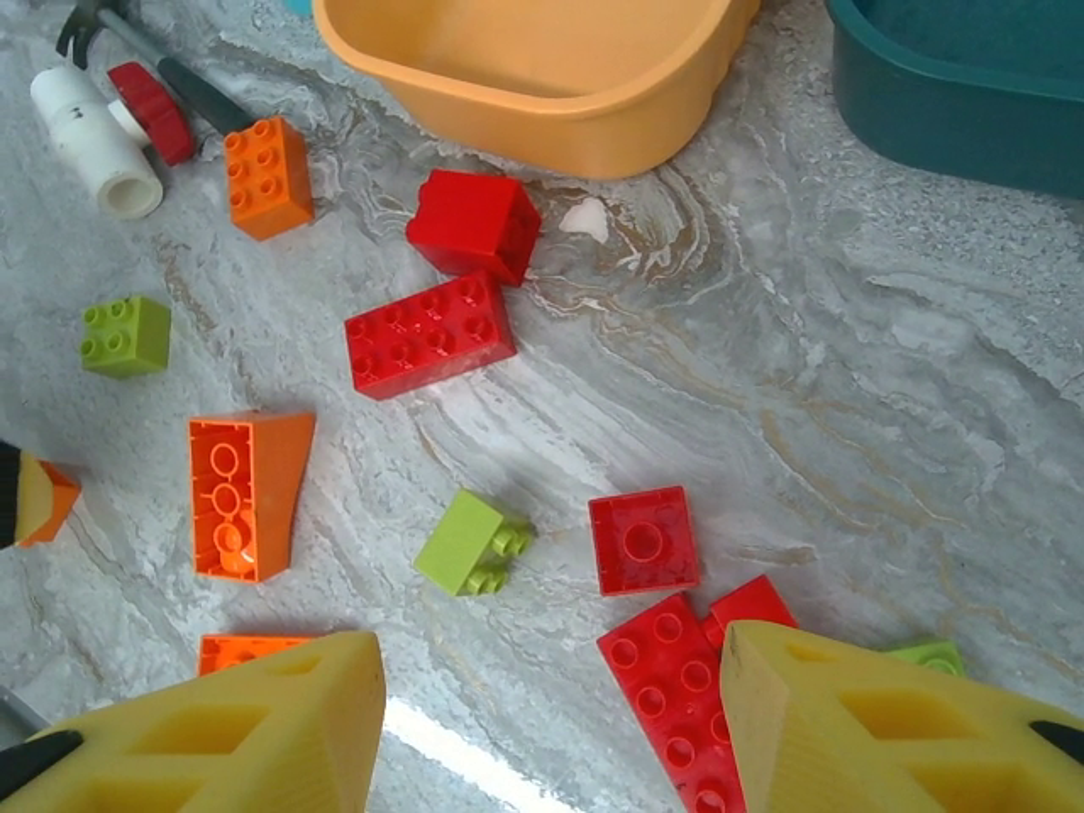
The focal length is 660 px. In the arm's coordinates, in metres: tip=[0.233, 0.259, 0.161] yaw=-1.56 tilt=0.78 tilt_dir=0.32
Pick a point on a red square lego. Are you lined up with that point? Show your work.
Red square lego: at (646, 546)
Where the gripper would land if it went straight down: (665, 625)
Gap right in the picture ≈ -0.005 m
Gap up in the picture ≈ 0.024 m
Picture right, in the arm's axes = (cos(yaw), sin(yaw)) = (cos(-1.56), sin(-1.56)) = (0.011, -1.000)
Picture up, in the arm's axes = (-sin(yaw), cos(yaw)) = (1.000, 0.011)
Move = gap right * picture right + gap up * picture up = -0.005 * (0.011, -1.000) + 0.024 * (1.000, 0.011) = (0.024, 0.005) m
Goal = tip + move = (0.233, 0.259) + (0.024, 0.005) = (0.257, 0.264) m
Length of the move = sqrt(0.024^2 + 0.005^2) = 0.025 m
Lined up (within 0.02 m)? 0.025 >= 0.02, so no
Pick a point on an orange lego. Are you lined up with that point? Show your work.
Orange lego: at (265, 153)
Where the gripper would land if it went straight down: (665, 625)
Gap right in the picture ≈ -0.166 m
Gap up in the picture ≈ 0.208 m
Picture right, in the arm's axes = (cos(yaw), sin(yaw)) = (cos(-1.56), sin(-1.56)) = (0.011, -1.000)
Picture up, in the arm's axes = (-sin(yaw), cos(yaw)) = (1.000, 0.011)
Move = gap right * picture right + gap up * picture up = -0.166 * (0.011, -1.000) + 0.208 * (1.000, 0.011) = (0.206, 0.168) m
Goal = tip + move = (0.233, 0.259) + (0.206, 0.168) = (0.439, 0.427) m
Length of the move = sqrt(0.206^2 + 0.168^2) = 0.266 m
Lined up (within 0.02 m)? 0.266 >= 0.02, so no
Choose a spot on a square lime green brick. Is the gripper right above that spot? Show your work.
Square lime green brick: at (126, 337)
Where the gripper would land if it went straight down: (665, 625)
Gap right in the picture ≈ -0.234 m
Gap up in the picture ≈ 0.127 m
Picture right, in the arm's axes = (cos(yaw), sin(yaw)) = (cos(-1.56), sin(-1.56)) = (0.011, -1.000)
Picture up, in the arm's axes = (-sin(yaw), cos(yaw)) = (1.000, 0.011)
Move = gap right * picture right + gap up * picture up = -0.234 * (0.011, -1.000) + 0.127 * (1.000, 0.011) = (0.124, 0.235) m
Goal = tip + move = (0.233, 0.259) + (0.124, 0.235) = (0.357, 0.494) m
Length of the move = sqrt(0.124^2 + 0.235^2) = 0.266 m
Lined up (within 0.02 m)? 0.266 >= 0.02, so no
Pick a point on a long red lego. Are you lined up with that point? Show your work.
Long red lego: at (437, 334)
Where the gripper would land if it went straight down: (665, 625)
Gap right in the picture ≈ -0.079 m
Gap up in the picture ≈ 0.108 m
Picture right, in the arm's axes = (cos(yaw), sin(yaw)) = (cos(-1.56), sin(-1.56)) = (0.011, -1.000)
Picture up, in the arm's axes = (-sin(yaw), cos(yaw)) = (1.000, 0.011)
Move = gap right * picture right + gap up * picture up = -0.079 * (0.011, -1.000) + 0.108 * (1.000, 0.011) = (0.107, 0.080) m
Goal = tip + move = (0.233, 0.259) + (0.107, 0.080) = (0.340, 0.339) m
Length of the move = sqrt(0.107^2 + 0.080^2) = 0.134 m
Lined up (within 0.02 m)? 0.134 >= 0.02, so no
